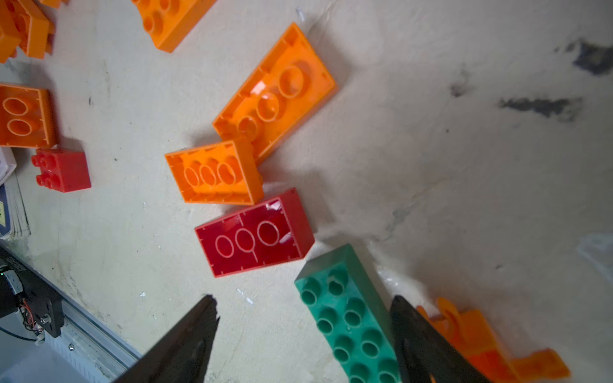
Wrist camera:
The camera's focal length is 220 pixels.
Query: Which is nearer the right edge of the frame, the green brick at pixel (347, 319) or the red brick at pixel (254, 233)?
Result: the green brick
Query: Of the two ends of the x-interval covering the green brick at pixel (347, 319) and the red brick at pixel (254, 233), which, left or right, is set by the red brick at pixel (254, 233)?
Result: left
